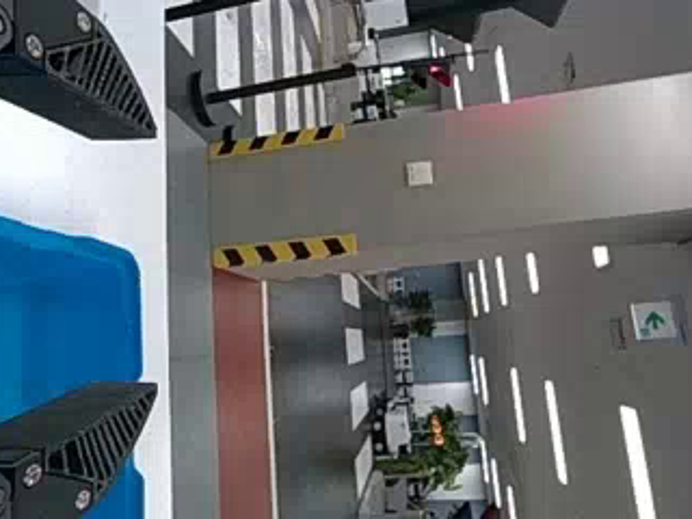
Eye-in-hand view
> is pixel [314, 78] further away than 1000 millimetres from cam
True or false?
True.
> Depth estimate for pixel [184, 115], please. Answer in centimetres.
241.9 centimetres.
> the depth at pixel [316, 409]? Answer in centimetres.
444.7 centimetres.
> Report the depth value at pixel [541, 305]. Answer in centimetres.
535.4 centimetres.
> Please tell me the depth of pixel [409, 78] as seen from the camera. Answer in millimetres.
7441 millimetres.
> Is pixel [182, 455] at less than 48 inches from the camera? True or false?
False.
